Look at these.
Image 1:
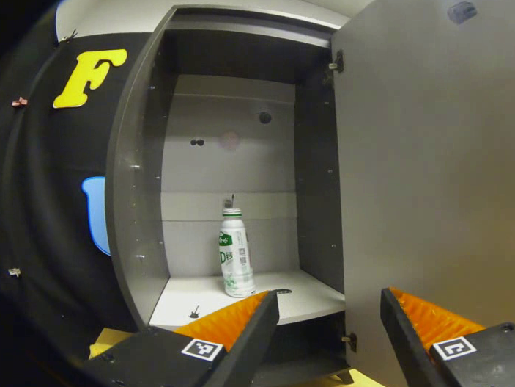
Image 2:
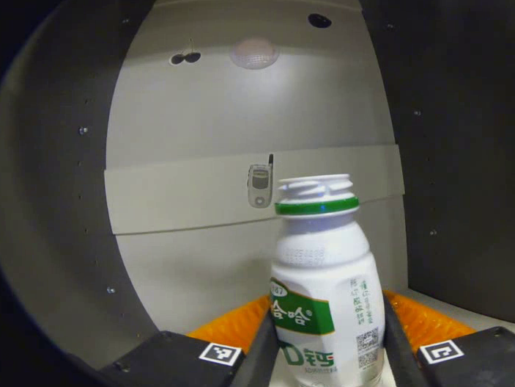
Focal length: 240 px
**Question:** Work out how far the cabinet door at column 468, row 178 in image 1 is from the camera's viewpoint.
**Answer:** 15.1 centimetres

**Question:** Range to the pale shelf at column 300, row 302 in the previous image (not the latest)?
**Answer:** 40.1 centimetres

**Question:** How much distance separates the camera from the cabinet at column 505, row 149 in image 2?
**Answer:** 11.2 centimetres

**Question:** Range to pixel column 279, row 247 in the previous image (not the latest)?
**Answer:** 63.8 centimetres

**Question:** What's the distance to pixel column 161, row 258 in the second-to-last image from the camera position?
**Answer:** 52.4 centimetres

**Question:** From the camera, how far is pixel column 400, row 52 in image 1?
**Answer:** 21.3 centimetres

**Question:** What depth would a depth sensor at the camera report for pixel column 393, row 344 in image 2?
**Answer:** 7.4 centimetres

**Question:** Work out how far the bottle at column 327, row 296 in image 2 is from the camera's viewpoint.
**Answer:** 8.7 centimetres

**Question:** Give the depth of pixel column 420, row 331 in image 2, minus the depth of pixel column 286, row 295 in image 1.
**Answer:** -37.7 centimetres

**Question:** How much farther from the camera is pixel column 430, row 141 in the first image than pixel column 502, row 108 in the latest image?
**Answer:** 9.0 centimetres

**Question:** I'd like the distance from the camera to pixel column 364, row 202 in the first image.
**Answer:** 32.1 centimetres

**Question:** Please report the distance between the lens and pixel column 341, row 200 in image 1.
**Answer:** 39.0 centimetres

